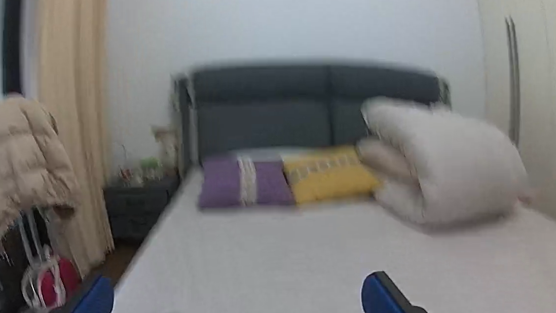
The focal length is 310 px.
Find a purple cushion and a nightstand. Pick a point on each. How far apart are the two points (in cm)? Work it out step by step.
Purple cushion: pixel (231, 180), depth ≈ 144.4 cm
Nightstand: pixel (135, 210), depth ≈ 206.9 cm
Difference across the image ≈ 71.4 cm
Depth difference = 206.9 - 144.4 = 62.5 cm
Total distance = √(difference across the image² + depth difference²) = √(71.4² + 62.5²) = 94.9 cm
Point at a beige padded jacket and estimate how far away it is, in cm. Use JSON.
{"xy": [23, 165], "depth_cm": 111.1}
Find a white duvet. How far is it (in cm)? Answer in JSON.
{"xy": [300, 286], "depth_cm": 75.2}
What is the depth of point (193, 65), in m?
2.215
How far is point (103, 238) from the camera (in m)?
2.055
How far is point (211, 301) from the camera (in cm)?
70.6
